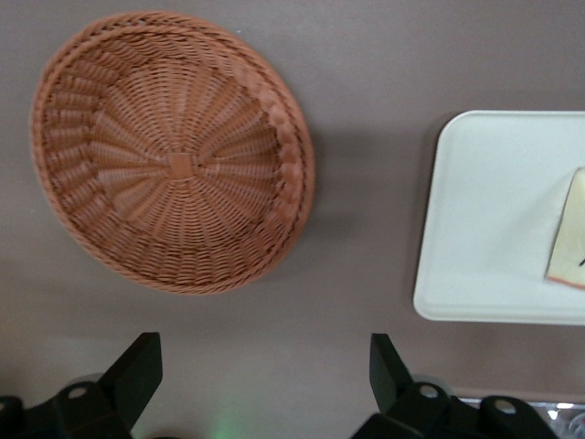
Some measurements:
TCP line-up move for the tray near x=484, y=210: right by 9.3 in, up by 1.0 in
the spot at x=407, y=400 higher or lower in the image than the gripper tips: lower
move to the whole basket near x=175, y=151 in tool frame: left by 4.7 in, up by 3.7 in, forward by 9.7 in
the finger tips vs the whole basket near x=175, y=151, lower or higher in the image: lower
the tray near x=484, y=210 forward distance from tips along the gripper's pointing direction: 10.1 in
